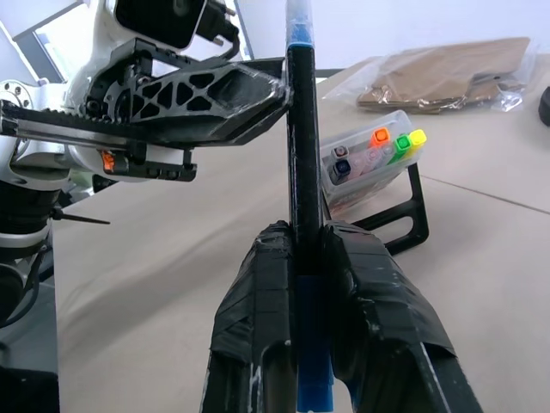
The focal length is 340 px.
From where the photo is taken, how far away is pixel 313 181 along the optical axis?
0.091 m

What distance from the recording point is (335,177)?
236 millimetres

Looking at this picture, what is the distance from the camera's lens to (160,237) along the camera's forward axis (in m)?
0.396

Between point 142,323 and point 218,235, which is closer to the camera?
point 142,323

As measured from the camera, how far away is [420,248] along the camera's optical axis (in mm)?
265

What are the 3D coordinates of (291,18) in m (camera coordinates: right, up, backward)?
(0.006, 0.056, -0.101)

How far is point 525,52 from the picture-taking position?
0.419 m

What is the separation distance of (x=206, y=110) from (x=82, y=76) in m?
0.099

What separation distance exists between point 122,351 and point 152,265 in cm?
10.1

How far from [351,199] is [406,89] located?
0.920 ft

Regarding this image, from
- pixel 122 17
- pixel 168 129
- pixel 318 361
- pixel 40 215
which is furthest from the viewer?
pixel 40 215

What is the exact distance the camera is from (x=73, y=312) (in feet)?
1.095

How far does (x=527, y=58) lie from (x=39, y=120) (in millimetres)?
517

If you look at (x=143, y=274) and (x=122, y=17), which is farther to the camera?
(x=143, y=274)

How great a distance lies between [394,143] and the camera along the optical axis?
0.228 metres

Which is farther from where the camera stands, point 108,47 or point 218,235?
point 218,235

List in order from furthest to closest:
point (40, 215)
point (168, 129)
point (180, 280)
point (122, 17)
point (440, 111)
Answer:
point (440, 111) > point (180, 280) > point (40, 215) > point (122, 17) > point (168, 129)

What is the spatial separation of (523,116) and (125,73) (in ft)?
1.399

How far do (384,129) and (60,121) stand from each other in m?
0.194

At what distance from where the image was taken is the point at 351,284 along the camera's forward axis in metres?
0.063

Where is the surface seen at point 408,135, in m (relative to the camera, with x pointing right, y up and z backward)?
(0.092, 0.047, -0.224)

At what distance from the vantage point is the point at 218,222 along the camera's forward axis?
0.384 m

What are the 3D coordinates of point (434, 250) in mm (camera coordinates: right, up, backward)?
(126, -34, -259)
